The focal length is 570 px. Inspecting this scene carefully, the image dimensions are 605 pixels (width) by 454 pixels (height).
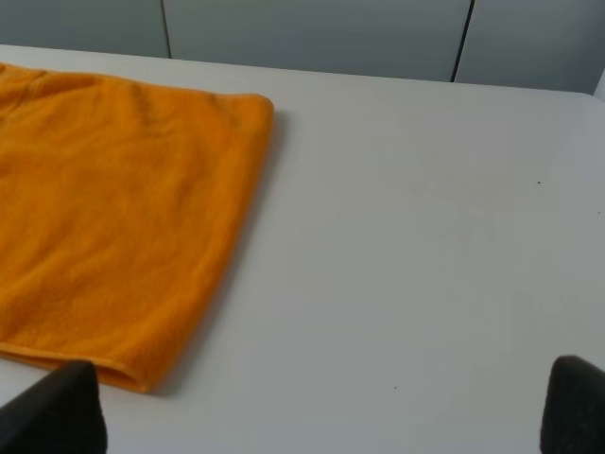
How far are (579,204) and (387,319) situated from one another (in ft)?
0.73

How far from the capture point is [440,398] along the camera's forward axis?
386 mm

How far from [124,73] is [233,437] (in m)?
0.42

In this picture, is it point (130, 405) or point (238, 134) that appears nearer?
point (130, 405)

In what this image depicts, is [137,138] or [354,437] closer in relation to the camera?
[354,437]

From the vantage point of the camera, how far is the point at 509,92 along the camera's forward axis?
0.63 meters

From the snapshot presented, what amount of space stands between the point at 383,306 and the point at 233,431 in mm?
143

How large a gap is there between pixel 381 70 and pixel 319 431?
1.711 feet

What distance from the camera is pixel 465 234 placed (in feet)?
1.59

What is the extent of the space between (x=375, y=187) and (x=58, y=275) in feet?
0.89

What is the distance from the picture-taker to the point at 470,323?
0.43 meters

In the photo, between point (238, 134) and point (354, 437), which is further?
point (238, 134)

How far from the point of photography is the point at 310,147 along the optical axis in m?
0.55

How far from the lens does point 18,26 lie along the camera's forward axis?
0.75 meters

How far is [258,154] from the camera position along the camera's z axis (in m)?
0.53

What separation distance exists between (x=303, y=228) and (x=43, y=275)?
20.2 centimetres

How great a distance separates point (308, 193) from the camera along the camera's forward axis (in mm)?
510

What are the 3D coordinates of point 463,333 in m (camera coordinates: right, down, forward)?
(0.116, 0.076, 0.421)

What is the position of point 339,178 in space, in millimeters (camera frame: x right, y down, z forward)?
(32, -46, 525)

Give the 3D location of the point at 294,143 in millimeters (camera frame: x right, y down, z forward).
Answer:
(-10, -82, 554)

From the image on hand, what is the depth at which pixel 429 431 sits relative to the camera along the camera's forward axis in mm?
370
